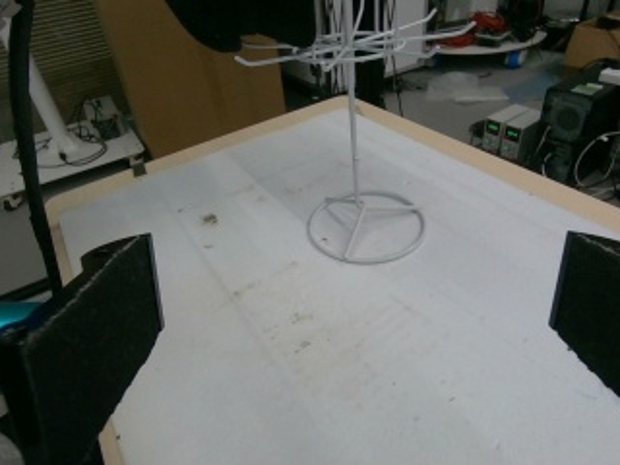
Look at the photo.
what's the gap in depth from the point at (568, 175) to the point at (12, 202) 0.4 m
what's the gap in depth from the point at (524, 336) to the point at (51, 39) 2.0 m
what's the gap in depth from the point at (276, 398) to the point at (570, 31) 2.6 m
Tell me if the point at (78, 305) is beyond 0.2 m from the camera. no
